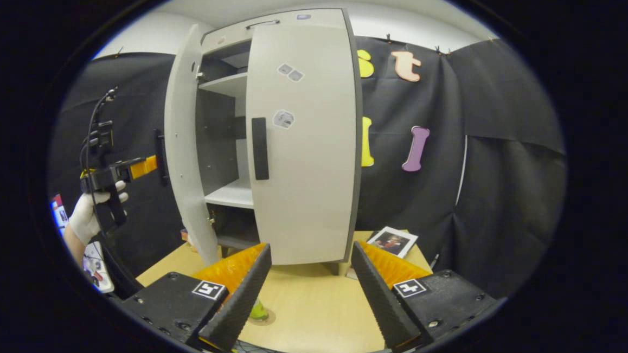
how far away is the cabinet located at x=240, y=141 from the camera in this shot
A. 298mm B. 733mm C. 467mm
B
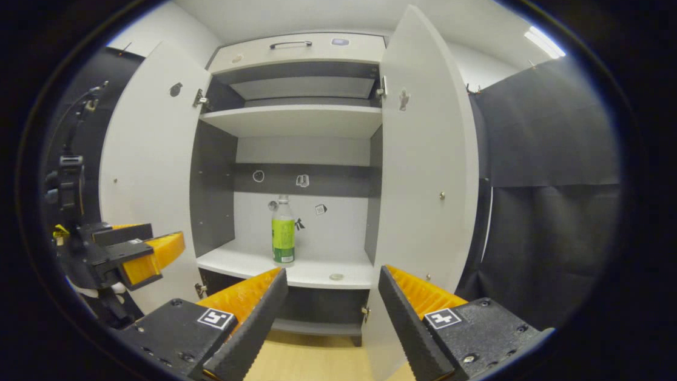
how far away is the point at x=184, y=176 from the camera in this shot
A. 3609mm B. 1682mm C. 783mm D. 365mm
D
